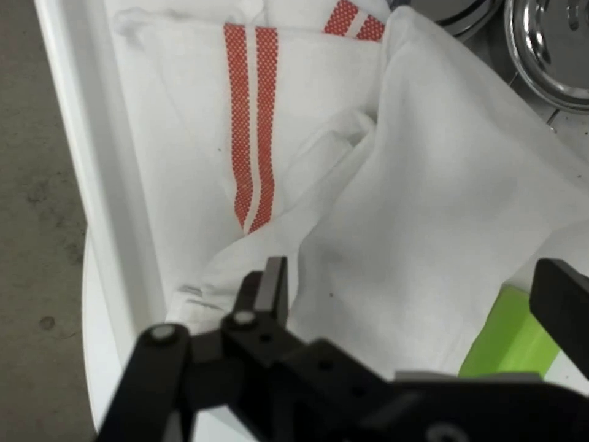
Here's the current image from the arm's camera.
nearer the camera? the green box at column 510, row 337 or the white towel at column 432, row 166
white towel
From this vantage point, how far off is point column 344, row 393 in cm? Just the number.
8.0
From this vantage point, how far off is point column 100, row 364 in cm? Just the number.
31.0
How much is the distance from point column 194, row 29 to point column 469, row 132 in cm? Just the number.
14.6
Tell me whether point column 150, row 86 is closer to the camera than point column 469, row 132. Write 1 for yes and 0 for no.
0
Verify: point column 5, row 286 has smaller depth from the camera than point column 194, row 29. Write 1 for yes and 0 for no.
0
